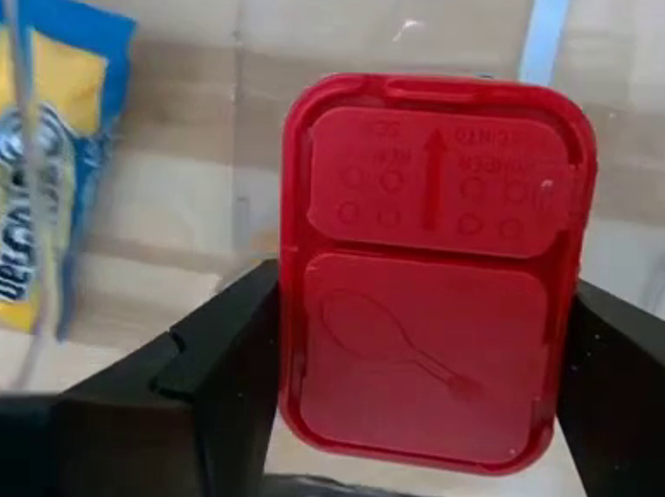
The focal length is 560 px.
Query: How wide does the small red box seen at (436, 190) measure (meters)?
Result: 0.046
